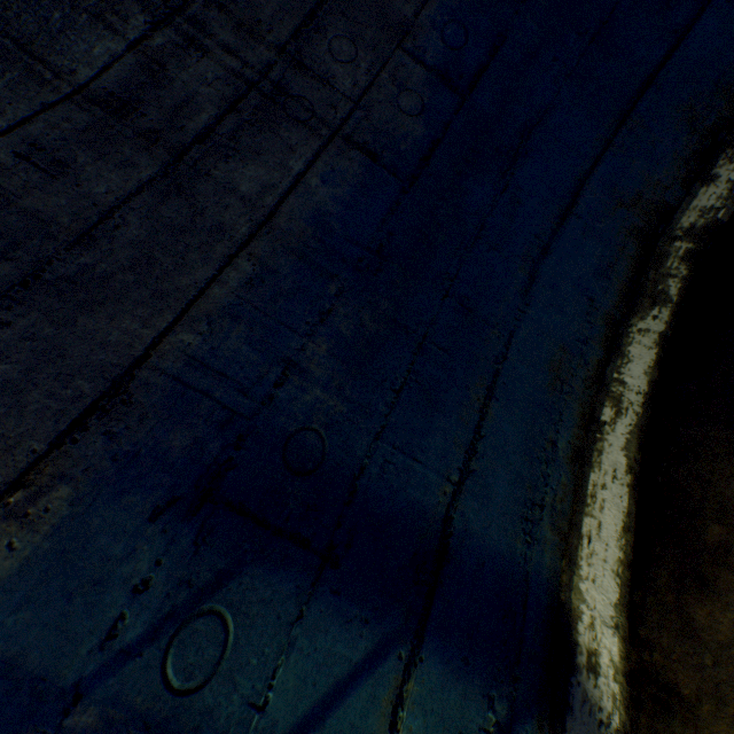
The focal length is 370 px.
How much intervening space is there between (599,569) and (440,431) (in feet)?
2.19

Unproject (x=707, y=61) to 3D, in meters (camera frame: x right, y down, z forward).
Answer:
(1.48, -1.33, 1.60)

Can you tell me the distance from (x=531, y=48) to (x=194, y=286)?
171cm

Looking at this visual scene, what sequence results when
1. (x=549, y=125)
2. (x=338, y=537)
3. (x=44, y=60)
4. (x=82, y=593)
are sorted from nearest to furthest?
(x=82, y=593) → (x=338, y=537) → (x=44, y=60) → (x=549, y=125)

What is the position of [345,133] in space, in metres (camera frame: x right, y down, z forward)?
(-0.08, -0.90, 1.42)

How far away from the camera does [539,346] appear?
57.8 inches

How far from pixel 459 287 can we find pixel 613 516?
3.17 feet

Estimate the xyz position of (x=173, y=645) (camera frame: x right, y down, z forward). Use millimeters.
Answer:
(-396, 570, 752)

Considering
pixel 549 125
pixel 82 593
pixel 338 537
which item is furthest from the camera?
pixel 549 125

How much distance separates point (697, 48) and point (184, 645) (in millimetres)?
2789

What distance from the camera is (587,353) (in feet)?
5.03

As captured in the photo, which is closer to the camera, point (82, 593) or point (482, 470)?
point (82, 593)

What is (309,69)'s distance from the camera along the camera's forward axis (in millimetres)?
1409

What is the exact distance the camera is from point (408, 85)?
1.49m

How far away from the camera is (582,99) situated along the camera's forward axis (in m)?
1.60

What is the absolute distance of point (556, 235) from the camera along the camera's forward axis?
159 centimetres

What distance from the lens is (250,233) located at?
121cm

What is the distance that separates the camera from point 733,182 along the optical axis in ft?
5.33

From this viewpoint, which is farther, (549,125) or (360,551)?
(549,125)

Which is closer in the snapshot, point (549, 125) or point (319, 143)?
point (319, 143)

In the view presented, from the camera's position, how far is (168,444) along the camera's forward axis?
35.5 inches

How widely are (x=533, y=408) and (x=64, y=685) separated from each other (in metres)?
1.45

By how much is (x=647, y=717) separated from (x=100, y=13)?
103 inches
